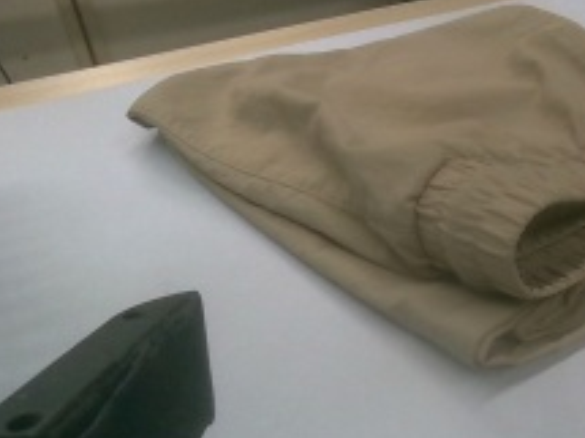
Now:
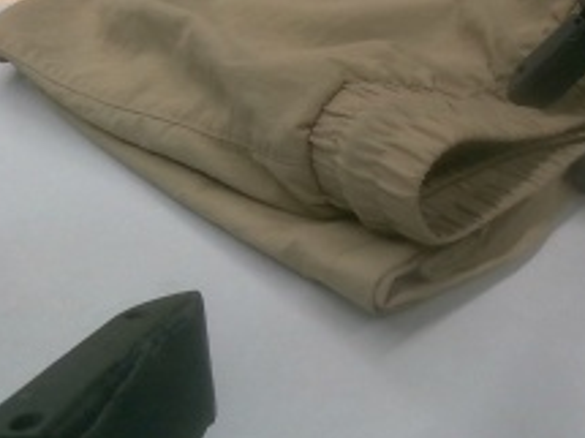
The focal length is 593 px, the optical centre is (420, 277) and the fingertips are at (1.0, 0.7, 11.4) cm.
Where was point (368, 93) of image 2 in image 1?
[466, 168]
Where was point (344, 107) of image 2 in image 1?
[445, 181]
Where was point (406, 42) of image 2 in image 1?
[496, 120]
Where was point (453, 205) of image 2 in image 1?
[542, 268]
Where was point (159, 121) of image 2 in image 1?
[288, 188]
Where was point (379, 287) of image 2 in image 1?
[481, 344]
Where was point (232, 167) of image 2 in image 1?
[349, 231]
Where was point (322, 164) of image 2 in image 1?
[427, 231]
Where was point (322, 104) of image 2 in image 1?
[427, 180]
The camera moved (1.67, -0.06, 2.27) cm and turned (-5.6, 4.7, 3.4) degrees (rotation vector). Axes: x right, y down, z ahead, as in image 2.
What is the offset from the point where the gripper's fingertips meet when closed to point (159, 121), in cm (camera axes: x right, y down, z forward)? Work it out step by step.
Same point in image 1: (288, 188)
Lens distortion: small
With the camera's turn undone = (288, 188) rotated by (5.6, -4.7, -3.4) degrees = (226, 135)
Disparity in x = 226 - 159 = 67 px
Pixels from centre = 226 - 420 = -194 px
Depth = (focal length * move right - pixels from centre * move ahead) / disparity = (593 * 1.67 - (-194) * 2.27) / 67 = (990.31 - (-440.38)) / 67 = 1430.69 / 67 = 21.4 cm
Right of the camera = (x - centre x) * depth / focal length = (159 - 420) * 21.4 / 593 = -9.4 cm
Down from the camera = (y - centre y) * depth / focal length = (121 - 277) * 21.4 / 593 = -5.6 cm
Offset = (right, down, depth) - fingertips = (-9.4, -5.6, 21.4) - (1.0, 0.7, 11.4) = (-10.4, -6.3, 10.0) cm
Between the fingers? no
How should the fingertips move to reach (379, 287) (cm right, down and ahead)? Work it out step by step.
Same point in image 1: (481, 344)
Lens distortion: small
With the camera's turn undone = (481, 344) rotated by (5.6, -4.7, -3.4) degrees = (434, 283)
Disparity in x = 434 - 379 = 55 px
Pixels from centre = 434 - 420 = 14 px
Depth = (focal length * move right - pixels from centre * move ahead) / disparity = (593 * 1.67 - 14 * 2.27) / 55 = (990.31 - 31.78) / 55 = 958.53 / 55 = 17.4 cm
Right of the camera = (x - centre x) * depth / focal length = (379 - 420) * 17.4 / 593 = -1.2 cm
Down from the camera = (y - centre y) * depth / focal length = (287 - 277) * 17.4 / 593 = 0.3 cm
Offset = (right, down, depth) - fingertips = (-1.2, 0.3, 17.4) - (1.0, 0.7, 11.4) = (-2.2, -0.4, 6.0) cm
Between the fingers? no
